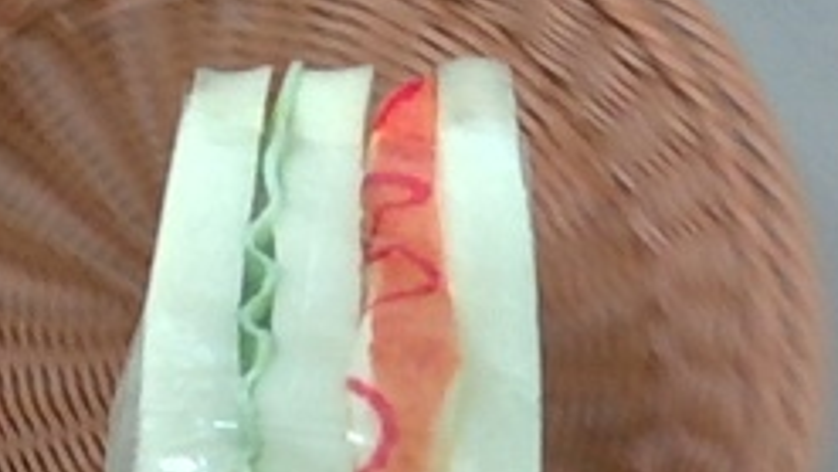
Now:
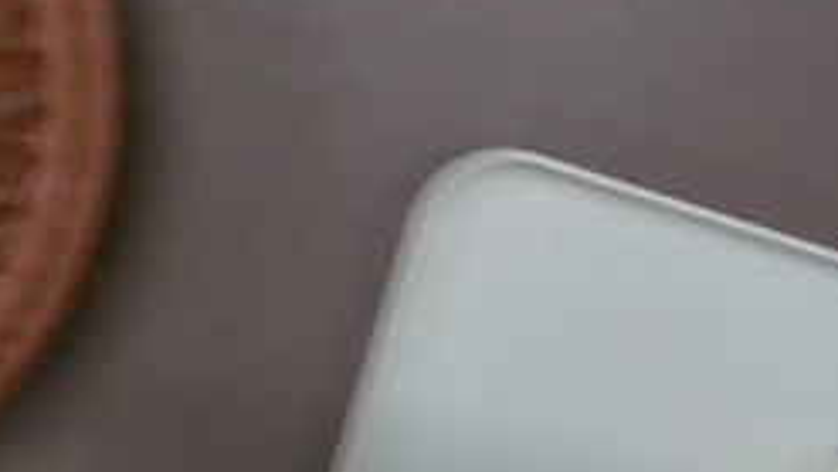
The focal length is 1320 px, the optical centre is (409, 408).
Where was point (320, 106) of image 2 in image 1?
out of view
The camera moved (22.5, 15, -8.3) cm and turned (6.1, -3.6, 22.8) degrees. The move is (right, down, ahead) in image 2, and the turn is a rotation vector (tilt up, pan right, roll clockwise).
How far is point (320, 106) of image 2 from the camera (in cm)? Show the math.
Same point in image 1: out of view, so can't triangulate
Depth by eye ≈ 46.2 cm
